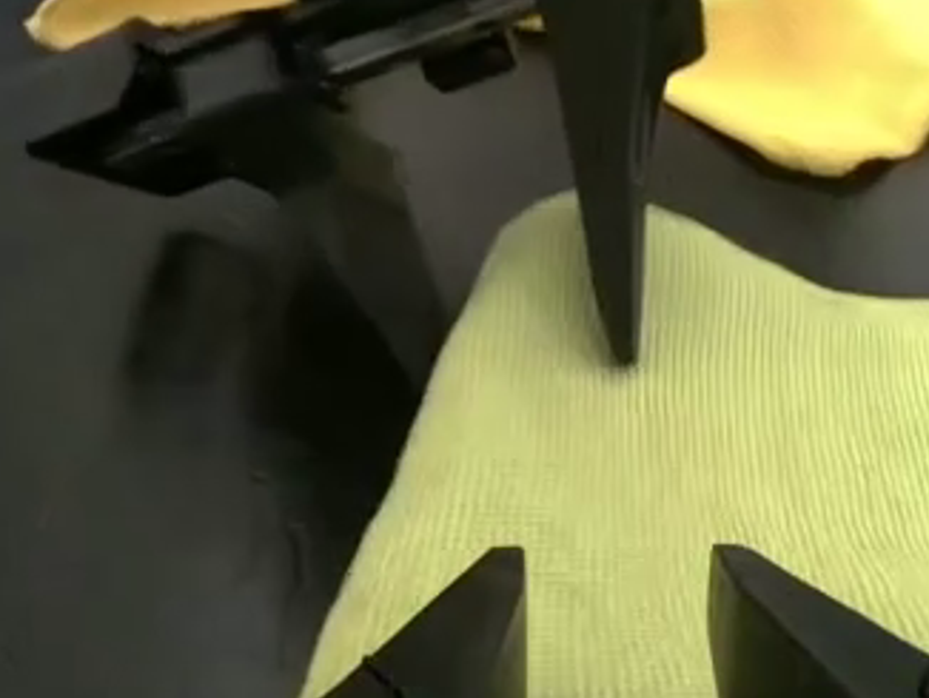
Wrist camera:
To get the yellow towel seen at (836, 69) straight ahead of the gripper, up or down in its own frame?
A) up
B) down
A
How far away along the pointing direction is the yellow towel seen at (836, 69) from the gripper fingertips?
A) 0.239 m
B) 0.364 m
A
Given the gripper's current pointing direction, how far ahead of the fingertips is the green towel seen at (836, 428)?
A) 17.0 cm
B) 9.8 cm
B
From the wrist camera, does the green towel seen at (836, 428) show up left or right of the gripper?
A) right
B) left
A
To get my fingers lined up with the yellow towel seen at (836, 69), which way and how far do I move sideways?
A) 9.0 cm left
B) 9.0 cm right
B
